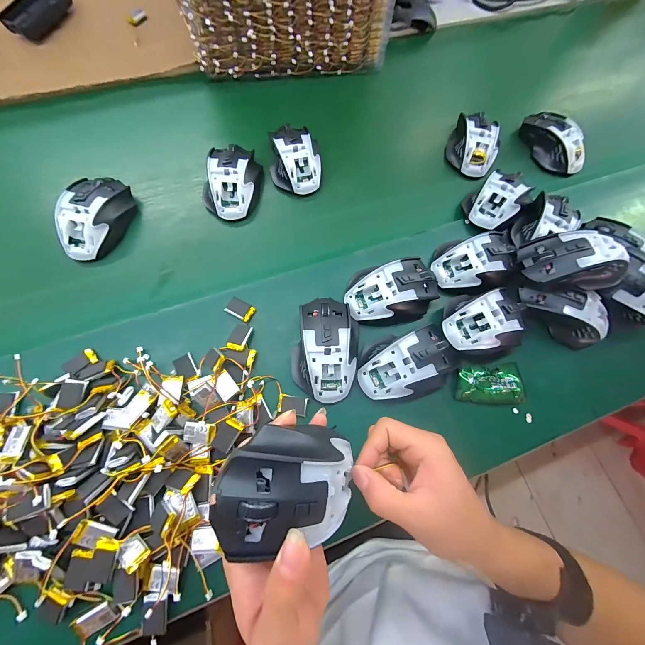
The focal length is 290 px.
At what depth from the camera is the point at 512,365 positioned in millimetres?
348

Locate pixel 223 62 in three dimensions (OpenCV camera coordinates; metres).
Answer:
(-0.157, -0.414, 0.459)

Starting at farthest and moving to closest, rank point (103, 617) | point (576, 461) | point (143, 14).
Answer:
point (576, 461) → point (143, 14) → point (103, 617)

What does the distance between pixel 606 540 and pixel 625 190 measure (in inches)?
47.19

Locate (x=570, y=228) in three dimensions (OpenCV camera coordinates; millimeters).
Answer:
(327, -124, 381)

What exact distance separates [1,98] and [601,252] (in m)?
0.833

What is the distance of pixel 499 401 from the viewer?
33.6 cm

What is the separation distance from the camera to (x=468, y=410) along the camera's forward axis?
33.8 cm

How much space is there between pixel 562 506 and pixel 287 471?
1334 mm

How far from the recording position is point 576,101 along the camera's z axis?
562 millimetres

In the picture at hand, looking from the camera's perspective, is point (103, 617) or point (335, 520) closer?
point (335, 520)

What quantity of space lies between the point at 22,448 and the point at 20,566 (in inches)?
3.95

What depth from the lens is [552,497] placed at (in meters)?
1.028

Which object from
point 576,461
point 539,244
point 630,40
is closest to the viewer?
point 539,244

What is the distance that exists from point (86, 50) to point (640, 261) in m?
0.850

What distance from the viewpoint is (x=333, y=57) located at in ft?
1.582

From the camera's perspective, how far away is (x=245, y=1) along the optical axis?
0.401 metres

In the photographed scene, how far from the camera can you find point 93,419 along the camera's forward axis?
0.280 metres

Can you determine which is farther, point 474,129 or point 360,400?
point 474,129

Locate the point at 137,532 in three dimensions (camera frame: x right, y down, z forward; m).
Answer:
(-0.173, 0.197, 0.271)

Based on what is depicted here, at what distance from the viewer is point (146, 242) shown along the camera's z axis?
398 millimetres

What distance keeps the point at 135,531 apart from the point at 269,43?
666 millimetres

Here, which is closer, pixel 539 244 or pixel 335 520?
pixel 335 520
